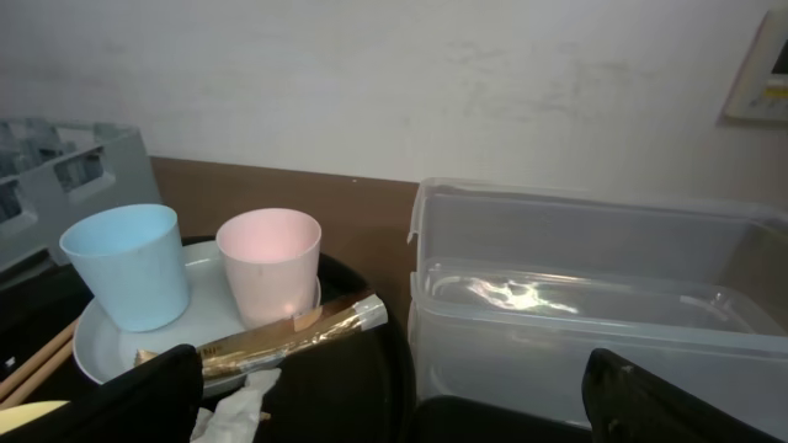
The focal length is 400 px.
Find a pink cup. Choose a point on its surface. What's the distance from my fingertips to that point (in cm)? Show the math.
Where the fingertips would meet: at (389, 367), depth ≈ 9.5 cm
Pink cup: at (269, 238), depth ≈ 33.3 cm
Forward = object depth - fingertip depth = 33.3 - 9.5 = 23.8 cm
Right of the fingertips ≈ -10.1 cm
Down from the fingertips ≈ -2.0 cm
Total distance = √(forward² + right² + down²) = √(23.8² + (-10.1)² + (-2.0)²) = 25.9 cm
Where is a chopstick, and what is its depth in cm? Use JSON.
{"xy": [42, 361], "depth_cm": 29.3}
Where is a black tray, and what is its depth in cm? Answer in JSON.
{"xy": [340, 399], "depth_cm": 27.7}
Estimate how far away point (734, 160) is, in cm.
53.9
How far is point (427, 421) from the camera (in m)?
0.236
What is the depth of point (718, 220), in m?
0.362
